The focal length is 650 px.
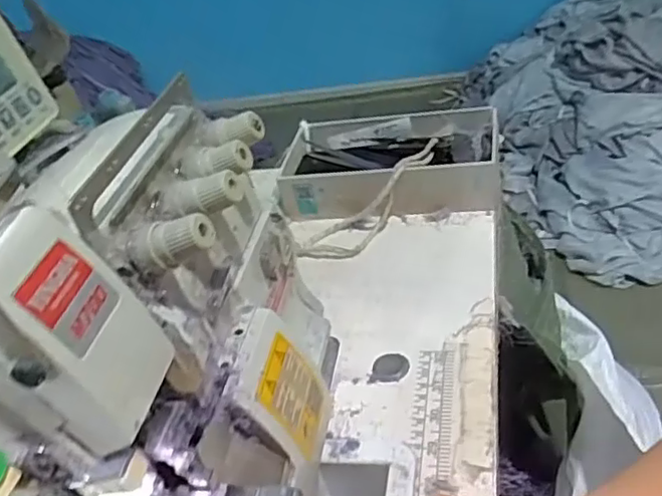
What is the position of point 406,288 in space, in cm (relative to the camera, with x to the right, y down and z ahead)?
(6.3, 3.4, 53.8)

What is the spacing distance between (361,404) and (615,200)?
1341mm

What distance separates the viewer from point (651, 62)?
1.661m

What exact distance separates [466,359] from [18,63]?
0.341 m

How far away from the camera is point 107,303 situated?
0.251 m

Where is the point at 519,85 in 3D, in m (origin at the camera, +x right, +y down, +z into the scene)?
(0.572, -0.492, 1.932)

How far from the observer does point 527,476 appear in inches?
25.27

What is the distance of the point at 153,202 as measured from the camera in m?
0.327

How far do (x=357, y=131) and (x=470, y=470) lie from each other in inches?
15.03

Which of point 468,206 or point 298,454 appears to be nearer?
point 298,454

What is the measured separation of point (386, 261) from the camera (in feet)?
1.862

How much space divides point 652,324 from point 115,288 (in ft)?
5.144

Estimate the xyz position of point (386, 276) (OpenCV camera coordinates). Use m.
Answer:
(0.048, 0.025, 0.553)

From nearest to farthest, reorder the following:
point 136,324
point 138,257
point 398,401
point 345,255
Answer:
point 136,324 → point 138,257 → point 398,401 → point 345,255

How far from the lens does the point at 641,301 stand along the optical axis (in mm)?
1508

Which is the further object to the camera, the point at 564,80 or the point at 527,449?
the point at 564,80

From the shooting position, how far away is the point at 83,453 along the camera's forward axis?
0.825 ft

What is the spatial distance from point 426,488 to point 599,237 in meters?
1.306

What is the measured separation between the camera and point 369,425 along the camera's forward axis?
1.425 ft

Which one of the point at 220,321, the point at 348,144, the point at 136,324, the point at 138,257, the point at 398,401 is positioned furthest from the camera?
the point at 348,144

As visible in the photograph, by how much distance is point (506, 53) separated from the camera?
6.501 feet

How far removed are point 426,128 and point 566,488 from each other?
14.73 inches

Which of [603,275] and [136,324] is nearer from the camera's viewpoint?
[136,324]
